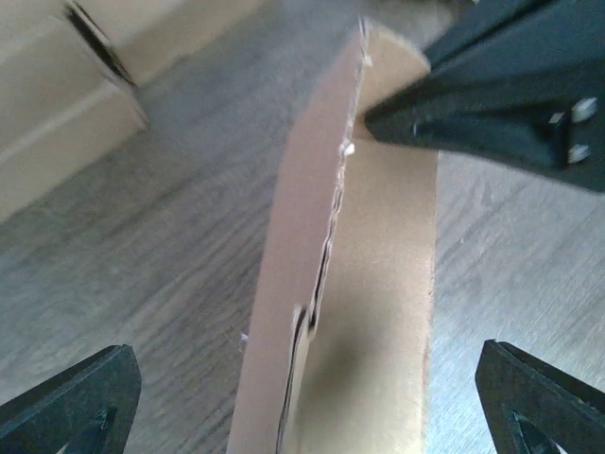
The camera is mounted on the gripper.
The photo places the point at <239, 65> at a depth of 359 mm.
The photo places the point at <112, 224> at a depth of 320 mm.
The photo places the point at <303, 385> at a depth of 119 mm.
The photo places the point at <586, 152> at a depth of 101 mm.
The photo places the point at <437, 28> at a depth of 376 mm.
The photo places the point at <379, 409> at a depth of 119 mm.
